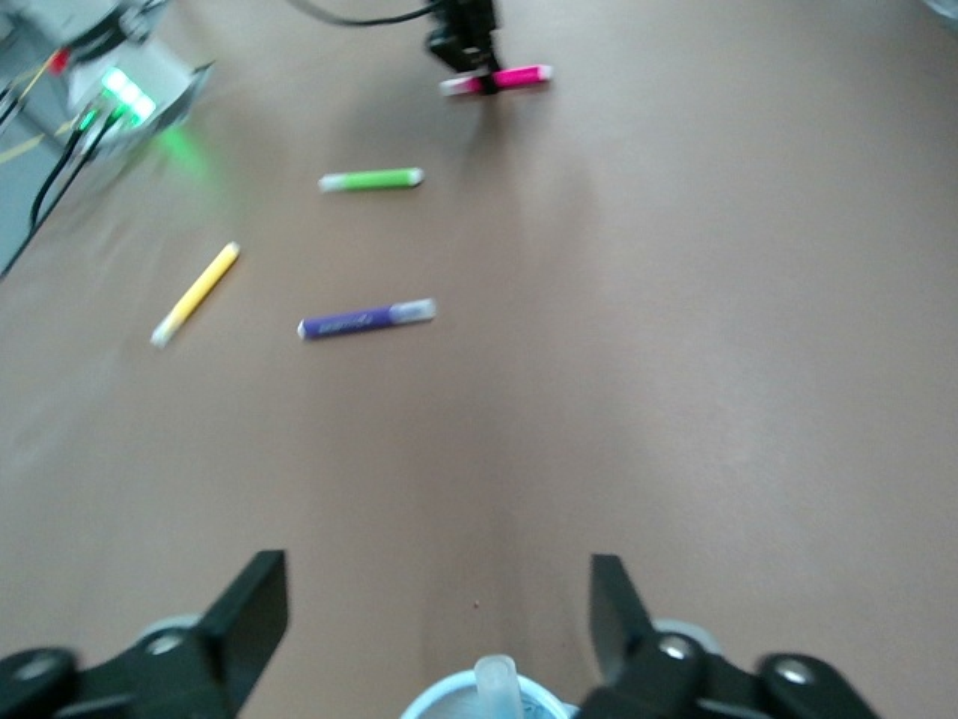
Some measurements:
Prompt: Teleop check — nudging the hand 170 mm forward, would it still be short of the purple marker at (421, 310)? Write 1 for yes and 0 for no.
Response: 1

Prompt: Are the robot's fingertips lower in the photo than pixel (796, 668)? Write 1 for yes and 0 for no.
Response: 0

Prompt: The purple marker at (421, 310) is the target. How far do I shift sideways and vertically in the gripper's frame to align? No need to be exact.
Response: Left: 4 cm; up: 6 cm

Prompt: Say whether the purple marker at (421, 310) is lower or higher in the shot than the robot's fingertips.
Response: Higher

